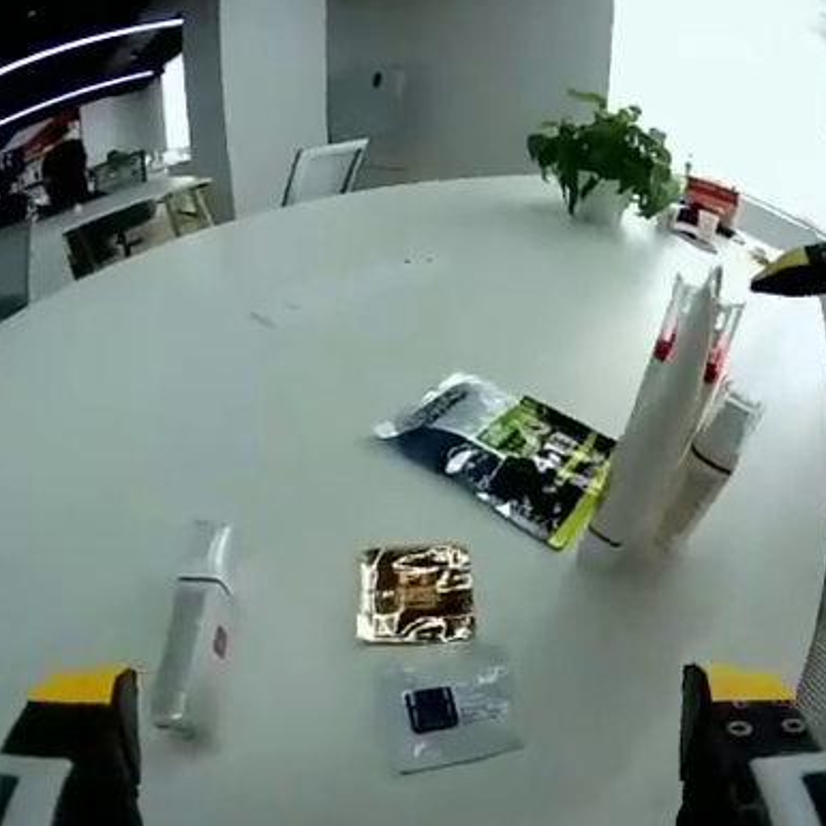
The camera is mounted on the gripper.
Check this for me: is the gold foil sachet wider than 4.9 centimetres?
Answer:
Yes.
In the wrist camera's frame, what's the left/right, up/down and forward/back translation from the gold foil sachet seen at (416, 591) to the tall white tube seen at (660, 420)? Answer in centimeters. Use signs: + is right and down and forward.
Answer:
(10.1, -8.8, -7.5)
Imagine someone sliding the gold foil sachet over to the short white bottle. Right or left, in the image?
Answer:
right
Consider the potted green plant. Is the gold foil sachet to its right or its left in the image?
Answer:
left
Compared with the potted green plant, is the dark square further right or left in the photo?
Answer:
left
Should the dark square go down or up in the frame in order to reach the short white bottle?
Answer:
up
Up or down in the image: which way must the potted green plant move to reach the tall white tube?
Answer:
down
